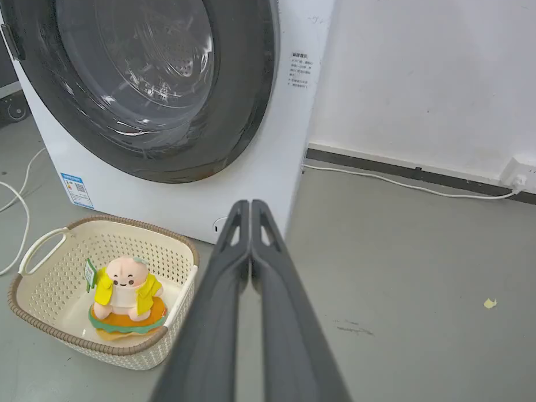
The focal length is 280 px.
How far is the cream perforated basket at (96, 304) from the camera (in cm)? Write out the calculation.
Real size ≈ 25.1 cm
Edge pixels: (78, 350), (130, 220)
Apparent size = √((130 − 78)² + (350 − 220)²) = 140 px
Depth = focal length × real size ÷ apparent size = 280 × 25.1 ÷ 140 = 50.2 cm
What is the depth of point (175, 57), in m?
0.48
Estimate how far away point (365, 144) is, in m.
0.97
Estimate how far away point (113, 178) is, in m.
0.66
